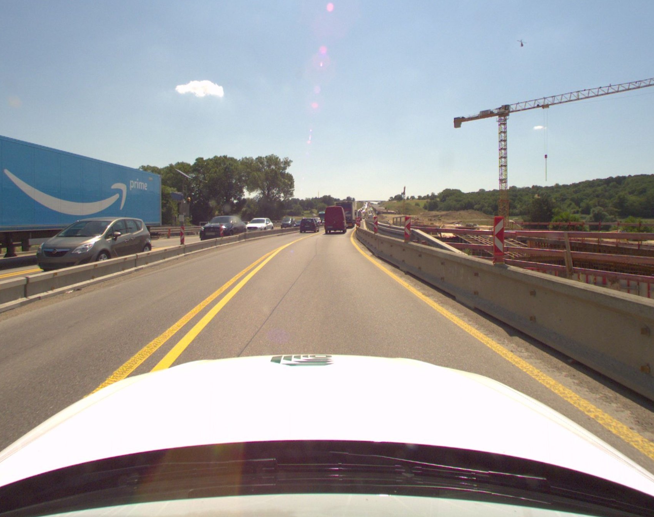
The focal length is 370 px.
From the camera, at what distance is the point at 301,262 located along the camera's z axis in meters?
12.5

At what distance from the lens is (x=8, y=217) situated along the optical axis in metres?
10.6

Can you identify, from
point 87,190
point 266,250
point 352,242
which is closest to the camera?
point 87,190

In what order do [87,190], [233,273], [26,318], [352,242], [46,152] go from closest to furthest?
[26,318]
[233,273]
[46,152]
[87,190]
[352,242]

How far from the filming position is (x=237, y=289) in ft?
25.8

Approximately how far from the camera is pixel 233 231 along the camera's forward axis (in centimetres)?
1951

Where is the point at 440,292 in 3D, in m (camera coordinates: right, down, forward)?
(2.20, 0.62, 7.69)

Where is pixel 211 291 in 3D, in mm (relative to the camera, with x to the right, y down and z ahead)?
(-2407, 661, 7727)

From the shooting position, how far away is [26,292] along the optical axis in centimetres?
646

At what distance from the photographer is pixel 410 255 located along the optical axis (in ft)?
33.7

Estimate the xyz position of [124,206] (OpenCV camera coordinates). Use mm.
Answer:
(-9604, -2404, 16800)

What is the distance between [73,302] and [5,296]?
1.03m

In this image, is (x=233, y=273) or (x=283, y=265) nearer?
(x=233, y=273)

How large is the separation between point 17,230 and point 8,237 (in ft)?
8.32

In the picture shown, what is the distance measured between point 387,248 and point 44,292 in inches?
378

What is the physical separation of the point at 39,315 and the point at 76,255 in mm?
4852

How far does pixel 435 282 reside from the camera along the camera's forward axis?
8120 mm

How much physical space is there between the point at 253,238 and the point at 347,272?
16.4m

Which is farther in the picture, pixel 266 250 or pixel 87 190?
pixel 266 250

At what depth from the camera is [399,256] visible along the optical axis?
448 inches

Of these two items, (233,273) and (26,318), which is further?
(233,273)

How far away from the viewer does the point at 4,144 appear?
10220 mm

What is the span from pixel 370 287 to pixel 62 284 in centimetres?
641
